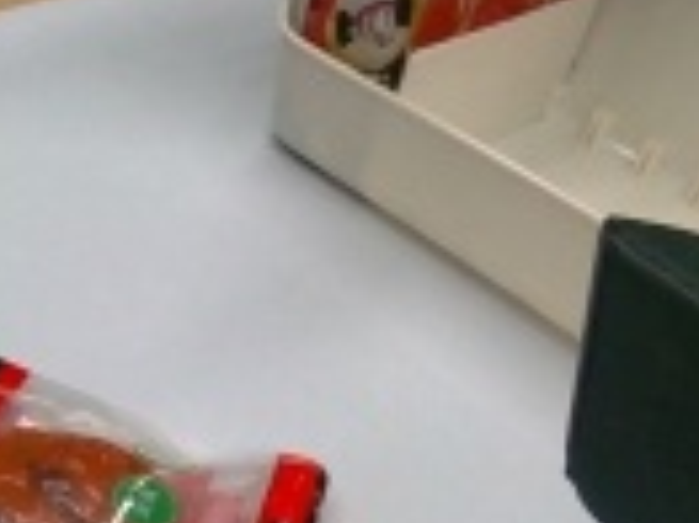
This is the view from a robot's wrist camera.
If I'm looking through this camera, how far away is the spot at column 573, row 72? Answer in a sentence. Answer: In this image, the depth of the spot at column 573, row 72 is roughly 0.515 metres.
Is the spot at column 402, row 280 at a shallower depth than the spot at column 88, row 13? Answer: Yes
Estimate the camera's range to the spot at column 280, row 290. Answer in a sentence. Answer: The depth of the spot at column 280, row 290 is 0.396 metres.
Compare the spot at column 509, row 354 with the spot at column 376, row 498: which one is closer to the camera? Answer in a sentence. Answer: Of the spot at column 376, row 498 and the spot at column 509, row 354, the one nearer the lens is the spot at column 376, row 498.
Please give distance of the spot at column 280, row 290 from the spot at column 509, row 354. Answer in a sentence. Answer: The real-world distance between the spot at column 280, row 290 and the spot at column 509, row 354 is approximately 0.079 metres.
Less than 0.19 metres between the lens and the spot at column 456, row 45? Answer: No
